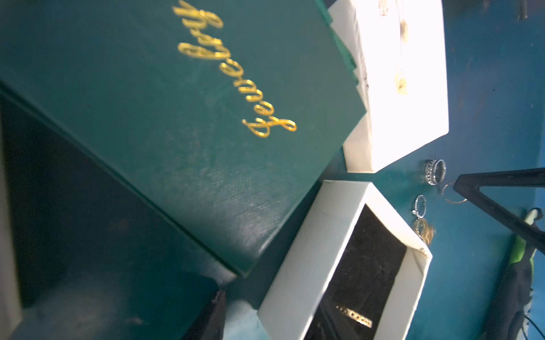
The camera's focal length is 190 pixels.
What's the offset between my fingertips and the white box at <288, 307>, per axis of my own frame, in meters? 0.009 m right, 0.003 m down and 0.008 m back, relative to the hand.
